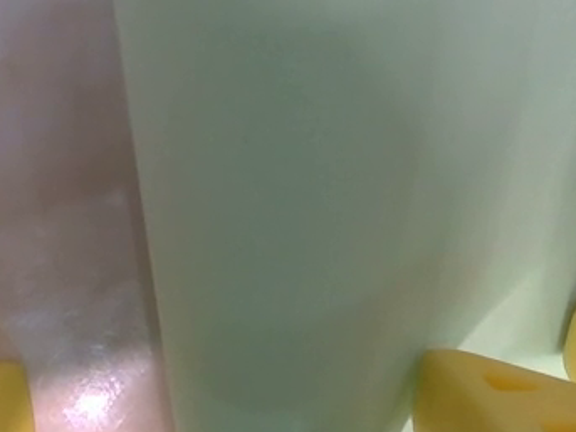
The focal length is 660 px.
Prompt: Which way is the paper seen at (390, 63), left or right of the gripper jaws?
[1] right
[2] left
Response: 1

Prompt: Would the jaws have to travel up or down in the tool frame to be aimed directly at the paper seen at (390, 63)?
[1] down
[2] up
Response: 2

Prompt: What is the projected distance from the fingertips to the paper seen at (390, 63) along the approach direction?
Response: 0.2 inches

